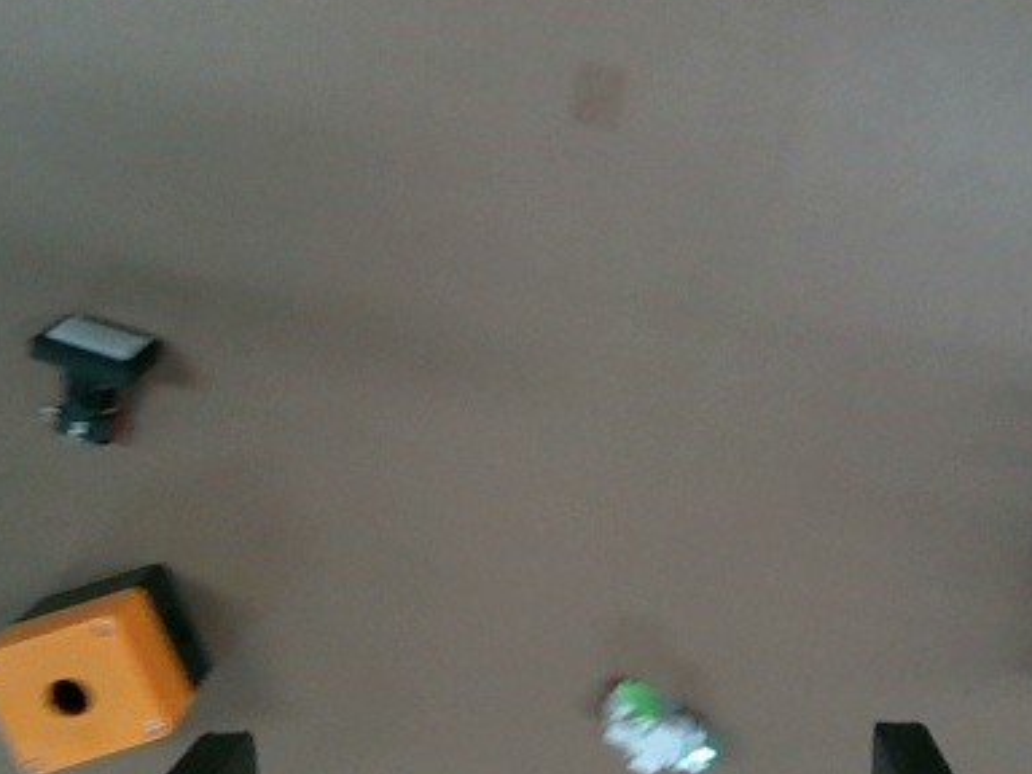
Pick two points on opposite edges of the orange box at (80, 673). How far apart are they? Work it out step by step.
Physical size ≈ 8.5 cm
Opposite edges: (46, 605), (119, 751)
Apparent size = √((119 - 46)² + (751 - 605)²) = 163 px
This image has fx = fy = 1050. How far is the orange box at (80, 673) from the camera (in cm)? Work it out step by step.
Distance from the camera = focal length · physical size / apparent size = 1050 · 8.5 / 163 = 54.8 cm
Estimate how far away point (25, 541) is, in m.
0.567
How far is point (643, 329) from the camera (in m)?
0.546
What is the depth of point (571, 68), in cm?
51.4
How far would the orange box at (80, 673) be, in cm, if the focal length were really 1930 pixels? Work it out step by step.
Distance from the camera = focal length · physical size / apparent size = 1930 · 8.5 / 163 = 100.6 cm
